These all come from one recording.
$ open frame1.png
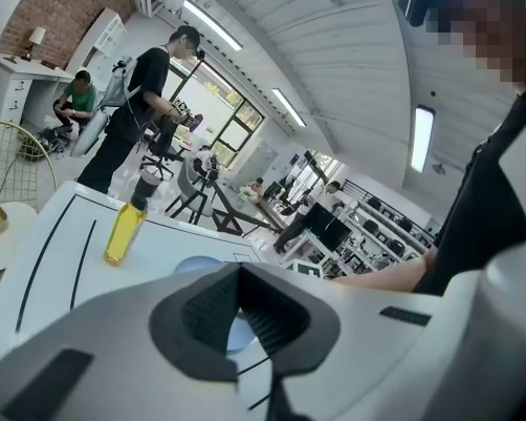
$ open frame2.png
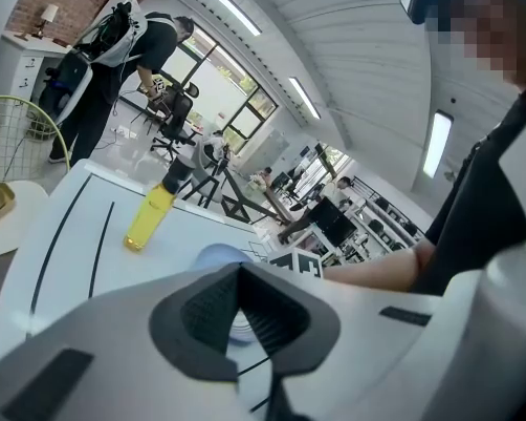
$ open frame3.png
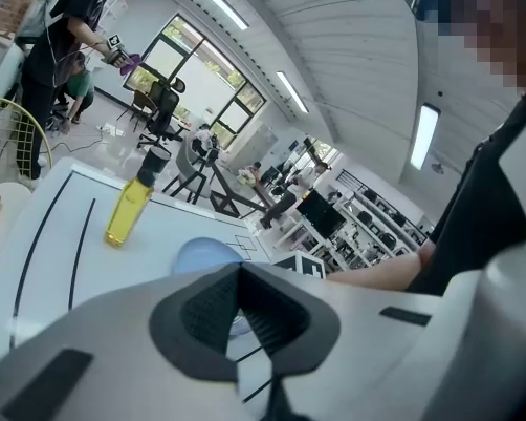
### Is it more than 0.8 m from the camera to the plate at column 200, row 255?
Nope

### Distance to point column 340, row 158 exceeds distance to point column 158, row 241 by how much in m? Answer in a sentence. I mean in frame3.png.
The gap is 4.28 m.

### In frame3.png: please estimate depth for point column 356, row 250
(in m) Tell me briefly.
3.17 m or so.

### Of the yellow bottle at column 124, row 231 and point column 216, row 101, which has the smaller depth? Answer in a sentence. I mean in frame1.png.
The nearer one is the yellow bottle at column 124, row 231.

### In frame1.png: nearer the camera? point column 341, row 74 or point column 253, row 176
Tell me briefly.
Should be point column 341, row 74.

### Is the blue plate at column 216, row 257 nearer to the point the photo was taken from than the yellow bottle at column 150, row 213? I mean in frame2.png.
Nope

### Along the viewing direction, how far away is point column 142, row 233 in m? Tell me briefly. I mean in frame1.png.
Close to 0.36 m.

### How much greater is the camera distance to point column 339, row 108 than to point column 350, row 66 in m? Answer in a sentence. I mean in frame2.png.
That's about 1.19 m.

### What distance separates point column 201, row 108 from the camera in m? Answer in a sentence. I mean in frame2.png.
The camera is 3.33 m from point column 201, row 108.

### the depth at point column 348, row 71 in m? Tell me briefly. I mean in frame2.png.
Looks like 1.74 m.

